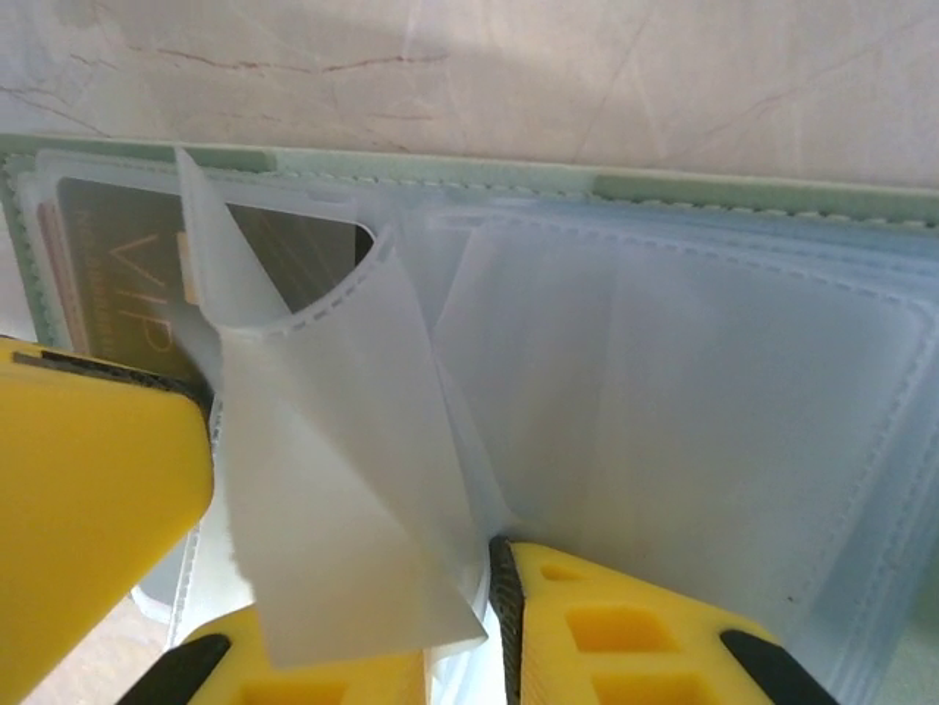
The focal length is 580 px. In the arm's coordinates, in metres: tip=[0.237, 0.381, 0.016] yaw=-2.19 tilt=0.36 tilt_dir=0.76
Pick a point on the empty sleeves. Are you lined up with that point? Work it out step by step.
Empty sleeves: at (690, 397)
Going straight down, the gripper lands at: (471, 572)
Gap right in the picture: about 0.028 m
Gap up in the picture: about 0.036 m
Picture right, in the arm's axes = (cos(yaw), sin(yaw)) = (cos(-2.19), sin(-2.19)) = (-0.580, -0.814)
Picture up, in the arm's axes = (-sin(yaw), cos(yaw)) = (0.814, -0.580)
Move = gap right * picture right + gap up * picture up = 0.028 * (-0.580, -0.814) + 0.036 * (0.814, -0.580) = (0.013, -0.044) m
Target = tip + move = (0.237, 0.381) + (0.013, -0.044) = (0.250, 0.337) m
Distance to move = sqrt(0.013^2 + (-0.044)^2) = 0.046 m
Lined up (within 0.02 m)? 0.046 >= 0.02, so no
